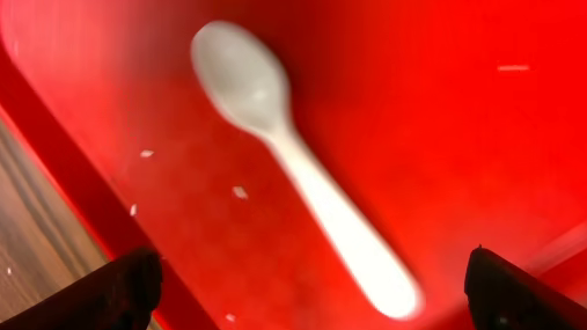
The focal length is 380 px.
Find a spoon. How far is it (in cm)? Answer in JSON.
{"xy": [291, 171], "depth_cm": 17.2}
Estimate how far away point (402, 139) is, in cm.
16.9
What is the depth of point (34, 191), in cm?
19.9
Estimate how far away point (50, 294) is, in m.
0.205
